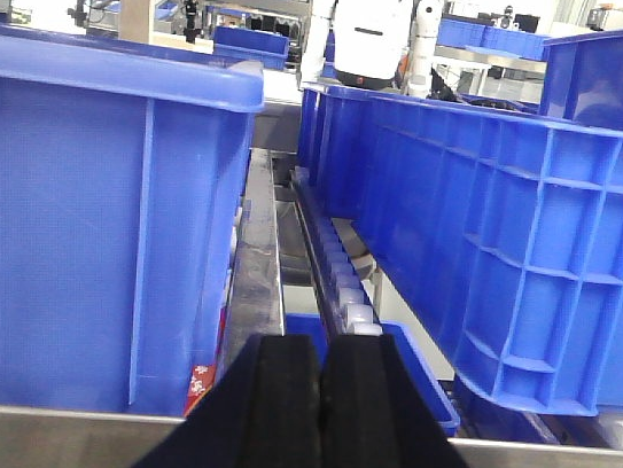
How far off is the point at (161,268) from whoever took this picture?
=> About 25.0cm
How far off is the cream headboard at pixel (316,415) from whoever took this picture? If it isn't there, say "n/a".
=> n/a
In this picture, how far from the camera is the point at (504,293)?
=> About 31.9cm
